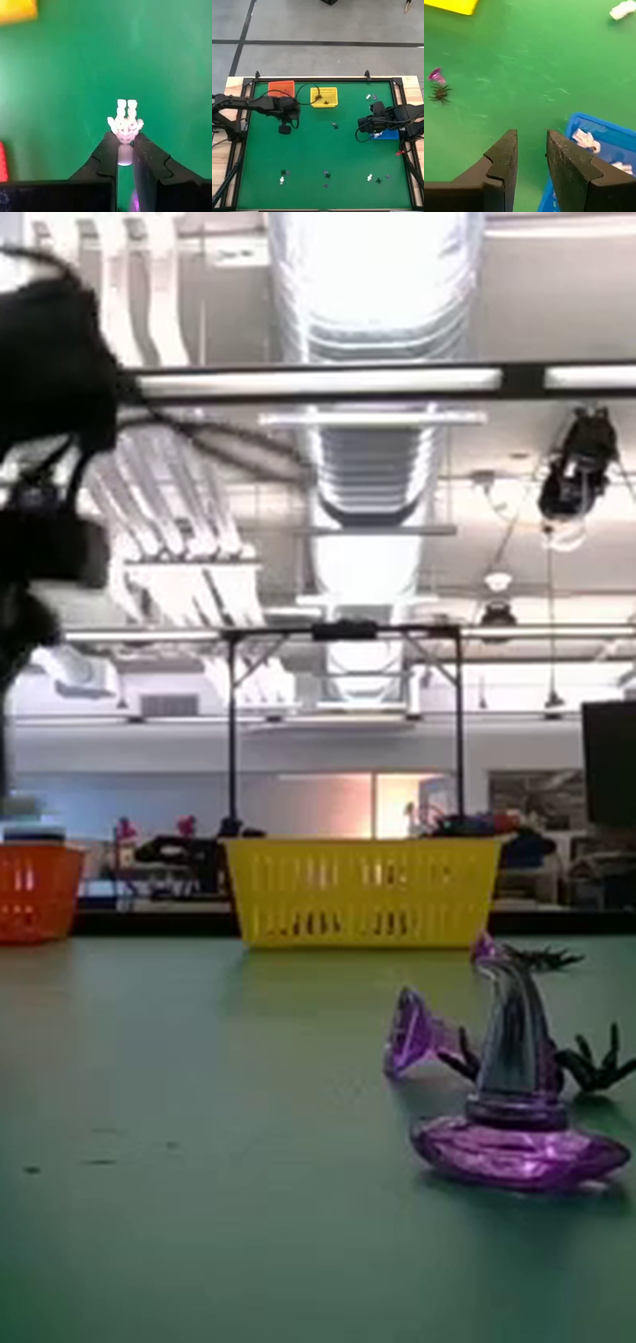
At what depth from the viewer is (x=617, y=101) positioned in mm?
264

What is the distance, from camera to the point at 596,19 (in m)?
0.283

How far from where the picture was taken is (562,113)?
265mm

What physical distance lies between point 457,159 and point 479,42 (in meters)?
0.166

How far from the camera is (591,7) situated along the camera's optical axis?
0.940 feet

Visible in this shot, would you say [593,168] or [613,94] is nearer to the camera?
[593,168]

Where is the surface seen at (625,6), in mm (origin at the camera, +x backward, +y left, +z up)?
(-272, -125, 131)

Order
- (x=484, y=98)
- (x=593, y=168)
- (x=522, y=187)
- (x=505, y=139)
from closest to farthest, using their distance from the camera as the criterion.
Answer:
(x=593, y=168) < (x=505, y=139) < (x=522, y=187) < (x=484, y=98)

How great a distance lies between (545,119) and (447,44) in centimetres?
18.0

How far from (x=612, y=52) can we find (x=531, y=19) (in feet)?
0.396

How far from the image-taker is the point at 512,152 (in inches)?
3.07

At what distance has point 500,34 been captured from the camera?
0.942 ft

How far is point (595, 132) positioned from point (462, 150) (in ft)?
0.557

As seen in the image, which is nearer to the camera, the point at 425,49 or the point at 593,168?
the point at 593,168

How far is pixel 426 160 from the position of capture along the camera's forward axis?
0.262 metres

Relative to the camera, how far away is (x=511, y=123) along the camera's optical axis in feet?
0.872

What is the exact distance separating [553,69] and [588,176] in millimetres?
225

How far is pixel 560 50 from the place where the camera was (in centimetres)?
27.9

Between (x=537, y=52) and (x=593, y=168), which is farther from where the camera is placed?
(x=537, y=52)

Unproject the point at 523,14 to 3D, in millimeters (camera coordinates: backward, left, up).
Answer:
(-290, 10, 132)

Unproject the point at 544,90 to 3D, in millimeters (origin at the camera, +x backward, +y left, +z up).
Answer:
(-271, -19, 20)

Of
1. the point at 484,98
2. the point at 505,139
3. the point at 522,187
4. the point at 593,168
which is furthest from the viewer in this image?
the point at 484,98
